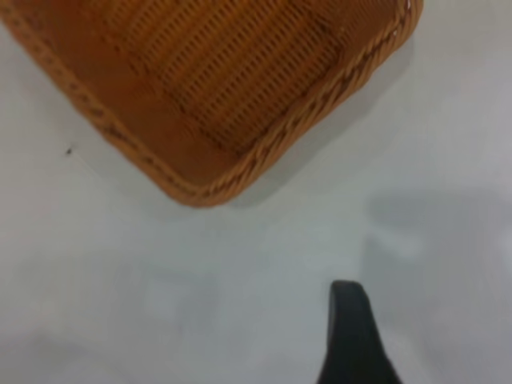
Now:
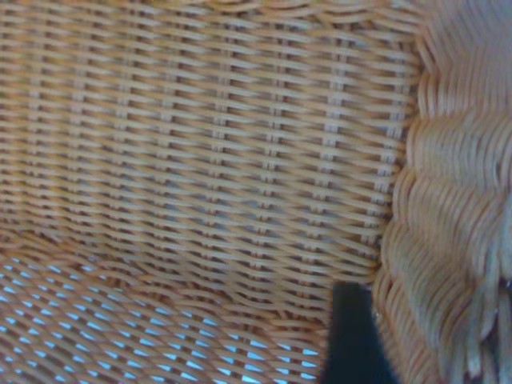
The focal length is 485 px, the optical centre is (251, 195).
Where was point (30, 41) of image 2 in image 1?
out of view
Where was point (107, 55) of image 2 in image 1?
out of view
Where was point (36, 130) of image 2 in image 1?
out of view
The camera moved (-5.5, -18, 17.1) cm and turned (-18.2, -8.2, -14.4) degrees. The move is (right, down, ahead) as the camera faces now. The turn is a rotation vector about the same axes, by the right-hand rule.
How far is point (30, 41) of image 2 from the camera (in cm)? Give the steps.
Same point in image 1: out of view, so can't triangulate
Depth by eye ≈ 22.5 cm
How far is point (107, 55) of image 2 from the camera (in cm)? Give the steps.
Same point in image 1: out of view, so can't triangulate
Depth by eye ≈ 21.6 cm
